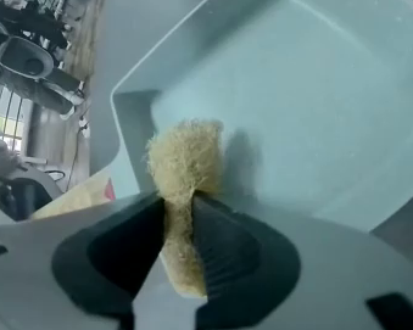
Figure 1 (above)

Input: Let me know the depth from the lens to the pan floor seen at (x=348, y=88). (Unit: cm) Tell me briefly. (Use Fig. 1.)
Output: That's 10 centimeters.
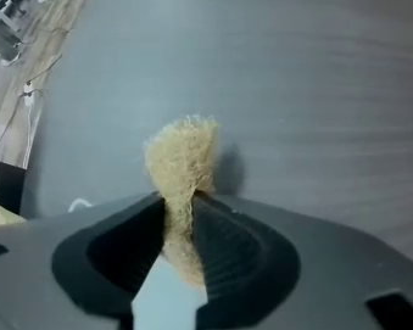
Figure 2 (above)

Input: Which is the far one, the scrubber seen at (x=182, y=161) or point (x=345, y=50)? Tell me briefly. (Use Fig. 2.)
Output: Point (x=345, y=50) is the more distant one.
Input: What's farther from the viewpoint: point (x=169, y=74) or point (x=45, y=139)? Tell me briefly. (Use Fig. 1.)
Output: Farther: point (x=45, y=139)
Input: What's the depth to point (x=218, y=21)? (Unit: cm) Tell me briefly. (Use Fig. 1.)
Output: I'd estimate 12 centimeters.
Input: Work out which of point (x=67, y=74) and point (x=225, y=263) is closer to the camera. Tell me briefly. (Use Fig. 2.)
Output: Point (x=225, y=263) is the nearer one.
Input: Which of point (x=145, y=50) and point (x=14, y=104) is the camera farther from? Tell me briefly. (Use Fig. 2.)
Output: Probably point (x=14, y=104).
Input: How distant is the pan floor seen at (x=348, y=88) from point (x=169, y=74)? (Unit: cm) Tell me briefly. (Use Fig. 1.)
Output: 14 centimeters
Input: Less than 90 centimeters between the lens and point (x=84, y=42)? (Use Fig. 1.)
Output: Nope.
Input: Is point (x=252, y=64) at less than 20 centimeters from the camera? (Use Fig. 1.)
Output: Yep.
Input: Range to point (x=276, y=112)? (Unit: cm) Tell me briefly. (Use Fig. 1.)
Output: I'd estimate 12 centimeters.
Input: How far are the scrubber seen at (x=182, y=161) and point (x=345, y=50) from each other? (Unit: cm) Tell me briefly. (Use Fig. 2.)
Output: 20 centimeters
